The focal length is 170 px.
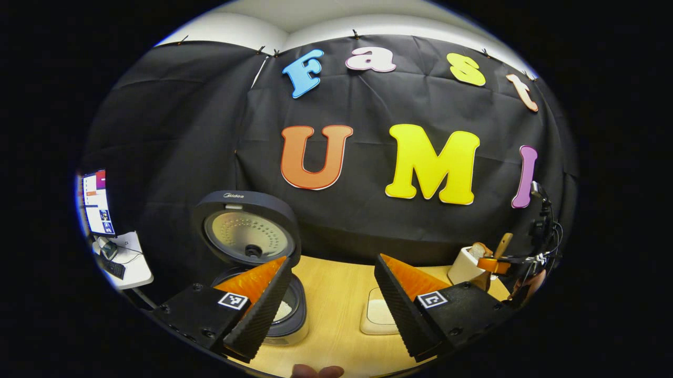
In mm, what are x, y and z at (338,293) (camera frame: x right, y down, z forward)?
(8, 369, 439)

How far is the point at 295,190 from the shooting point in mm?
675

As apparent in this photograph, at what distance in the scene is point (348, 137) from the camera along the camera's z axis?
602 mm

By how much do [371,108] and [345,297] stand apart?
74.9 centimetres

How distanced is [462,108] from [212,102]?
1136 millimetres

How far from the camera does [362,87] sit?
1.811 feet

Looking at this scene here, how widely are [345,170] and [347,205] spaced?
0.14 metres

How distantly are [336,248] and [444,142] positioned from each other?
609 millimetres

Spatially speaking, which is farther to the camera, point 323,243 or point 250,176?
point 250,176

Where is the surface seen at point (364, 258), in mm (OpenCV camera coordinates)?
(116, 312, 628)

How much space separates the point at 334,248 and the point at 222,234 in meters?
0.46

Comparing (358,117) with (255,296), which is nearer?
(255,296)

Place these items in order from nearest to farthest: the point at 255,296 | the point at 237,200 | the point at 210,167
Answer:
the point at 255,296, the point at 237,200, the point at 210,167

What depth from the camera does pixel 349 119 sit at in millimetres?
597

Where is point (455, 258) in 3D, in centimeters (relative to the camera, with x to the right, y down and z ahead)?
(50.0, 31.5, 51.2)

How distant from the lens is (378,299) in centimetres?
40.3

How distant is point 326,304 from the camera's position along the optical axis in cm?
38.4

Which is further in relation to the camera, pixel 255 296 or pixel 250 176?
pixel 250 176

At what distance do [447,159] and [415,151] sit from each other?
11.5 centimetres

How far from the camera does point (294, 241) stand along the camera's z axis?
11.75 inches

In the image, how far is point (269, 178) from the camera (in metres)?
0.71

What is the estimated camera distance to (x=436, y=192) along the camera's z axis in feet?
1.60

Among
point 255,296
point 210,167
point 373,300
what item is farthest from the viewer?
point 210,167
